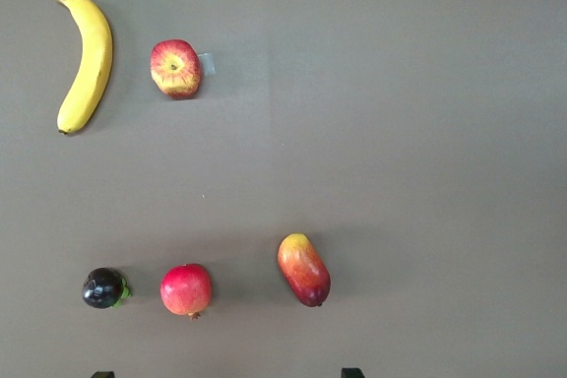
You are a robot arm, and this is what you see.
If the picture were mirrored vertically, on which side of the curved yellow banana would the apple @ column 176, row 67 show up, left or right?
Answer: right
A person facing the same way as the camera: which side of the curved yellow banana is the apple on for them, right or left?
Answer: right
